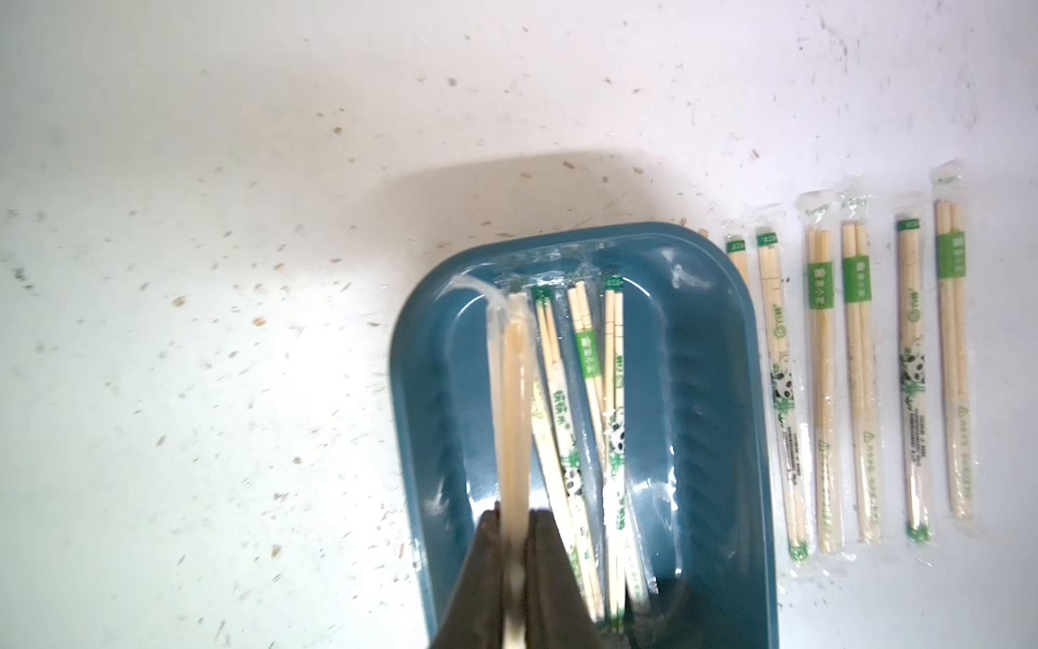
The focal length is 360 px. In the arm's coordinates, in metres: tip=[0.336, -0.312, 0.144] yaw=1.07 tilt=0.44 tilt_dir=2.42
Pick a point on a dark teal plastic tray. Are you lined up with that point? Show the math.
Dark teal plastic tray: at (697, 449)
Spot straight below the gripper: (518, 527)
Error right in the image ≈ 0.118 m
Error up in the image ≈ -0.026 m (measured in the arm's xy plane; from this camera angle, the point appears above the landing spot)
Image right, in the arm's axes = (cos(yaw), sin(yaw)) = (cos(1.07), sin(1.07)) = (0.480, 0.877)
Image up, in the arm's axes = (-sin(yaw), cos(yaw)) = (-0.877, 0.480)
Move = error right × image right + error up × image up = 0.118 × (0.480, 0.877) + (-0.026) × (-0.877, 0.480) = (0.079, 0.091) m
Target = tip + move = (0.336, -0.312) + (0.079, 0.091) = (0.415, -0.221) m
Distance to move = √(0.079² + 0.091²) = 0.121 m
Lined up (within 0.02 m)? 0.121 ≥ 0.02, so no
